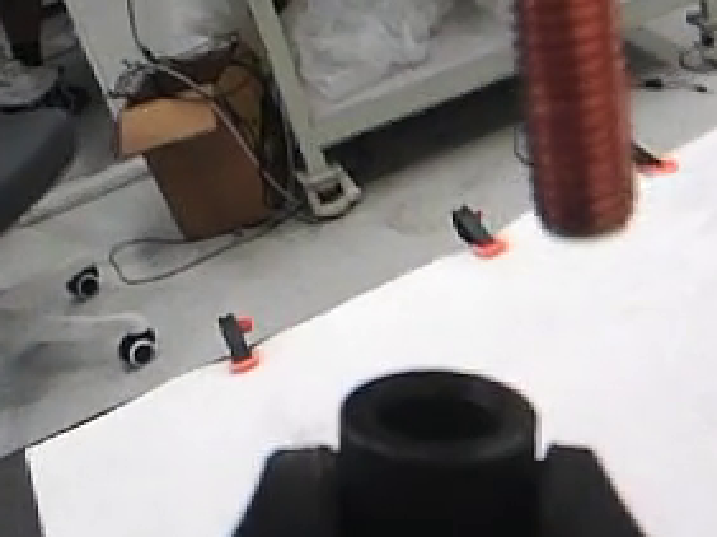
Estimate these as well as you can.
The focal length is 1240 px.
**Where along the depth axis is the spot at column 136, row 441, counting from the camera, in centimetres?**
About 70.1 centimetres.

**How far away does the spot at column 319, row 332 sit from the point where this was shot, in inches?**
About 29.2 inches.

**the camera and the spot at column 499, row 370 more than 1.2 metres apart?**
No.

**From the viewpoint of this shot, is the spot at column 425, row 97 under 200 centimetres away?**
No.

